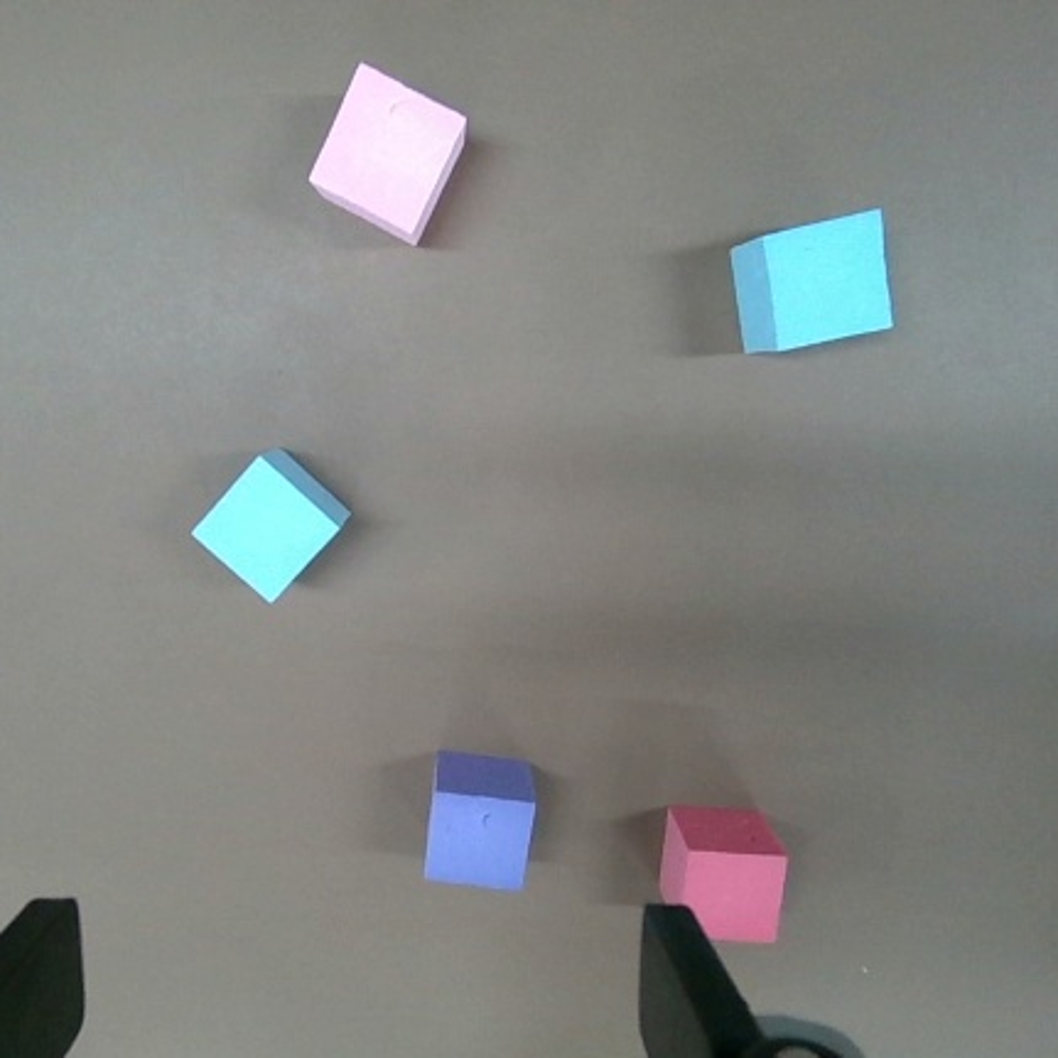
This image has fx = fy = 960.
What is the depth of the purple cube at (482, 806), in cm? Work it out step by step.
Actual span ≈ 7.9 cm
Edge pixels: (473, 883), (489, 757)
Apparent span = √((489 - 473)² + (883 - 757)²) = 127 px
Distance = focal length × actual span / apparent span = 960 × 7.9 / 127 = 59.7 cm
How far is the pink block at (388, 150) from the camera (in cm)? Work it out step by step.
Actual span ≈ 6.5 cm
Edge pixels: (357, 214), (417, 93)
Apparent span = √((417 - 357)² + (214 - 93)²) = 135 px
Distance = focal length × actual span / apparent span = 960 × 6.5 / 135 = 46.2 cm
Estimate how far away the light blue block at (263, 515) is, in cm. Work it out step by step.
Actual span ≈ 5.9 cm
Edge pixels: (230, 486), (311, 558)
Apparent span = √((311 - 230)² + (558 - 486)²) = 108 px
Distance = focal length × actual span / apparent span = 960 × 5.9 / 108 = 52.4 cm
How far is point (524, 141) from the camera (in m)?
0.533
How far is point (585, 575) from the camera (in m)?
0.591
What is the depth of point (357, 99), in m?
0.477
